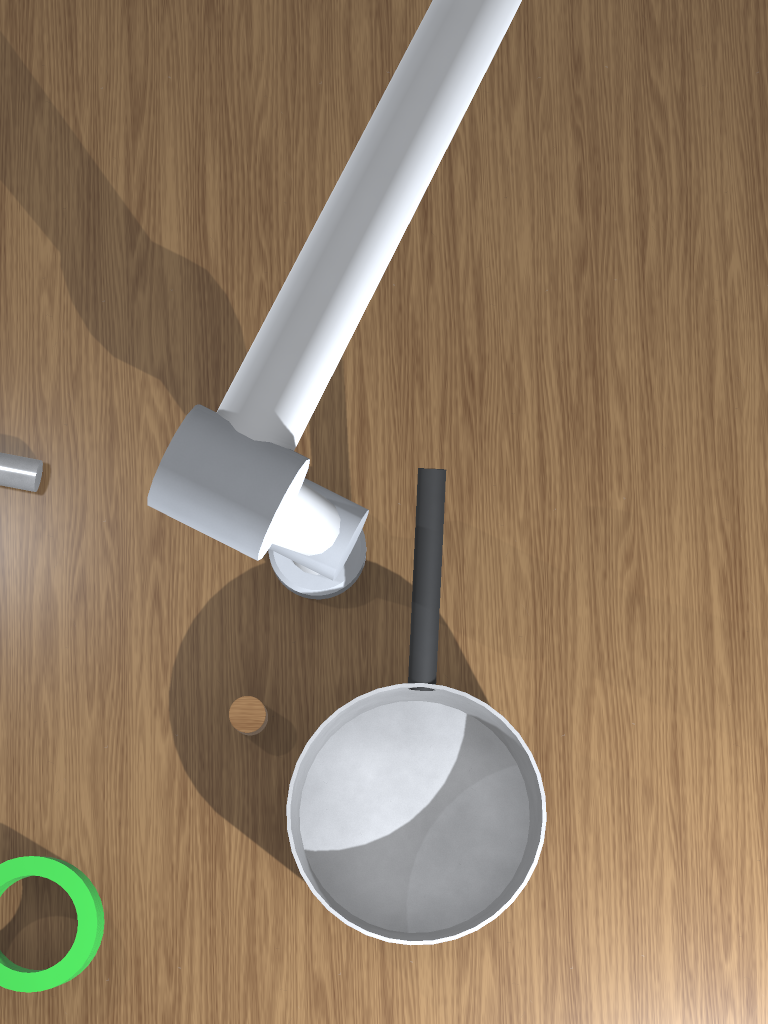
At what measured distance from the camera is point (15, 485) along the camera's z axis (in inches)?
75.15

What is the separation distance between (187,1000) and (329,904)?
0.173 metres

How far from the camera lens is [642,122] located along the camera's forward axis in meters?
1.976

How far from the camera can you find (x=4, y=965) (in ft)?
5.984

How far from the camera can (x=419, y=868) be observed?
1876mm

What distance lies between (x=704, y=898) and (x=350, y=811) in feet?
0.972

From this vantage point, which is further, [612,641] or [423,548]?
[612,641]

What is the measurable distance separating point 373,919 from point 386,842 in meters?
0.063

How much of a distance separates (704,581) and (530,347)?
24.4 centimetres

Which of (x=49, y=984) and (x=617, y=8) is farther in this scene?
(x=617, y=8)

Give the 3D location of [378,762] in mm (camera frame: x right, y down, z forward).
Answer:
(-4, 205, 1889)

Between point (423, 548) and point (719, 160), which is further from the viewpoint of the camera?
point (719, 160)

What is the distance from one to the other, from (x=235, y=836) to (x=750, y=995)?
43.6 cm

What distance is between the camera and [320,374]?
4.088 ft

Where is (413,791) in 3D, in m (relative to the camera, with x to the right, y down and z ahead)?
(0.024, 0.228, 1.886)

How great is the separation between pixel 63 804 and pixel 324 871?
221mm

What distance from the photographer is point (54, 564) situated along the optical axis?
1918 millimetres

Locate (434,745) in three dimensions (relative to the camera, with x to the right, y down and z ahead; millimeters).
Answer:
(41, 191, 1891)

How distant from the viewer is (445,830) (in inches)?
74.06

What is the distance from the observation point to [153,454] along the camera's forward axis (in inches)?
76.07

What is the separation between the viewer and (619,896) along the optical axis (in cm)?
187.7
